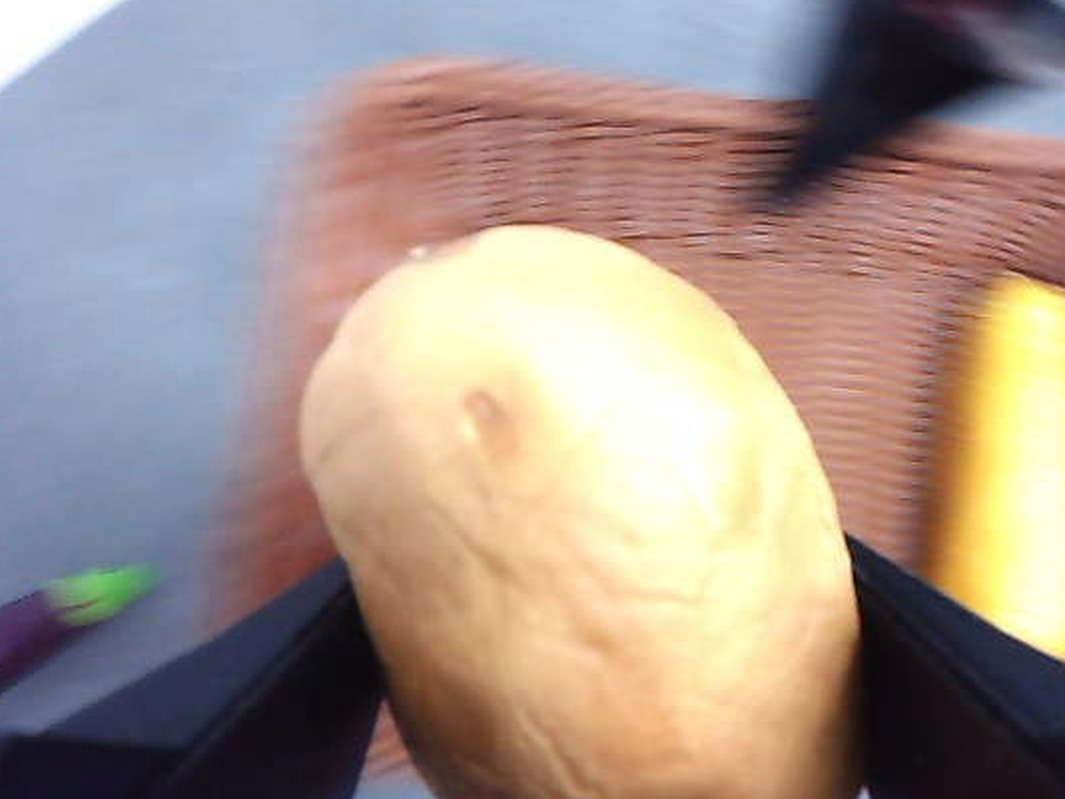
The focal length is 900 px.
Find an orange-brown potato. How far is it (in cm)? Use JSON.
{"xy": [583, 493], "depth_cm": 8.4}
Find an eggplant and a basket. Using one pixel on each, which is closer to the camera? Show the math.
Eggplant: pixel (34, 620), depth: about 41.6 cm
Basket: pixel (613, 172), depth: about 32.9 cm
Comparison: 32.9 < 41.6
Closer to the camera: basket
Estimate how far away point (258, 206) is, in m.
0.57
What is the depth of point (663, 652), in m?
0.09
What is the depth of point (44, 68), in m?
0.64
